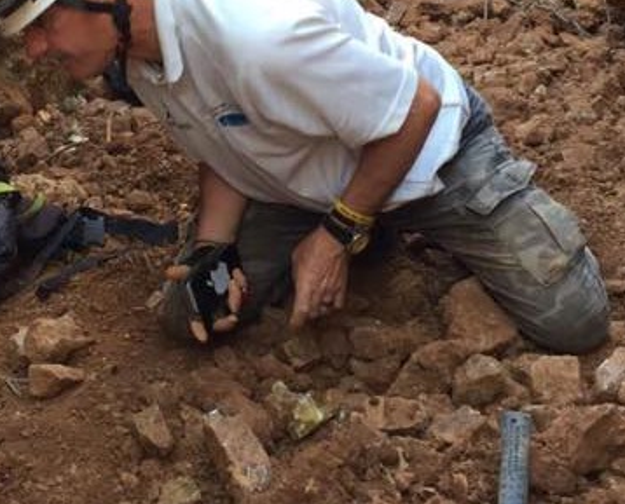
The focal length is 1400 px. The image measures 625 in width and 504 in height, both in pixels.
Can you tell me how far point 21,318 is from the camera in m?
3.70

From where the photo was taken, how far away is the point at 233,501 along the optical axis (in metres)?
3.04

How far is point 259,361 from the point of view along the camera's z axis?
3.48 meters

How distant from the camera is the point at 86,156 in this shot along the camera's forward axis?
4.49 m

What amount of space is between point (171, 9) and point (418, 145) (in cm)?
65

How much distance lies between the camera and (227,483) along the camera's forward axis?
3.06m

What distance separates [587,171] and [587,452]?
1331mm

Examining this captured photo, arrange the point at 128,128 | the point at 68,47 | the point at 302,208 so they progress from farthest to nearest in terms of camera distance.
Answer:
the point at 128,128 > the point at 302,208 > the point at 68,47

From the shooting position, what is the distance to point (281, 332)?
3.55m

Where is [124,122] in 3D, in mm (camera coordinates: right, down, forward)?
(-622, -429, 4607)

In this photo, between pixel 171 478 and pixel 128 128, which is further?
pixel 128 128

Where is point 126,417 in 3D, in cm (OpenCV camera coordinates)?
(-45, 40, 333)

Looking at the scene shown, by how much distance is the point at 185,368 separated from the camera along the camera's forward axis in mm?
3498

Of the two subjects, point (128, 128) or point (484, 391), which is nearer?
point (484, 391)

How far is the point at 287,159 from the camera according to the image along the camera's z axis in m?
3.33

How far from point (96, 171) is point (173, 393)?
126 centimetres

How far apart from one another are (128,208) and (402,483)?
5.20ft

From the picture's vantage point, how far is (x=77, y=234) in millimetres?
3949

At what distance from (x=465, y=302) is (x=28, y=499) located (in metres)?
1.19

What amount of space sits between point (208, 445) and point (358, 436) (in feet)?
1.14

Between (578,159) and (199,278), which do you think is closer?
(199,278)

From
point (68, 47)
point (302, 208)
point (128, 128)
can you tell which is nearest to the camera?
point (68, 47)

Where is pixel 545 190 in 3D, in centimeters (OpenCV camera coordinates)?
(66, -17, 404)
